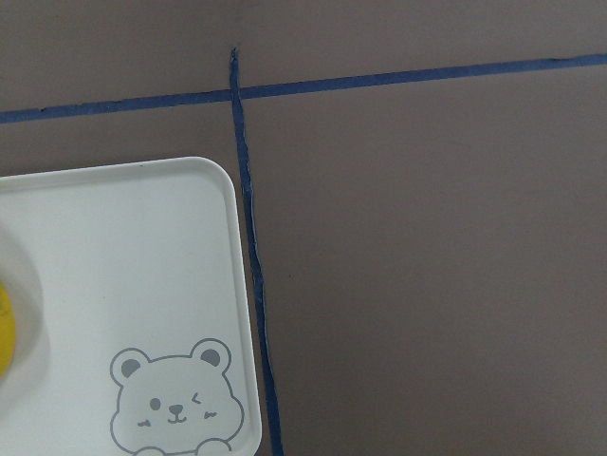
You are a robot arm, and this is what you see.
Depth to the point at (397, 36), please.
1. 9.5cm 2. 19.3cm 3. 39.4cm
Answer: 3
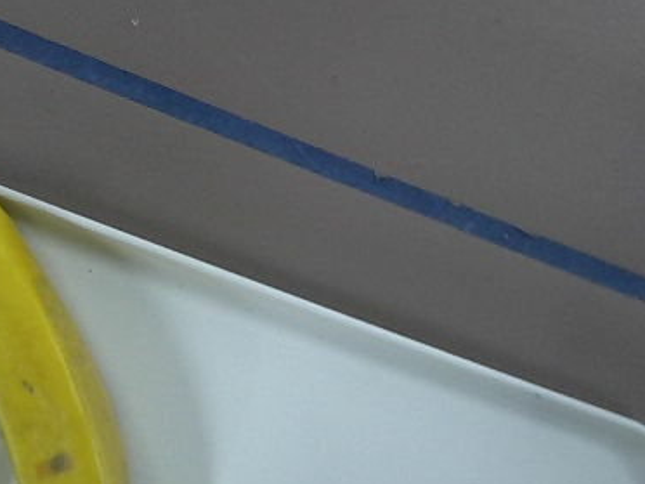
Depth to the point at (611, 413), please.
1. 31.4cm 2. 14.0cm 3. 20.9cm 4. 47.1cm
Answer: 1
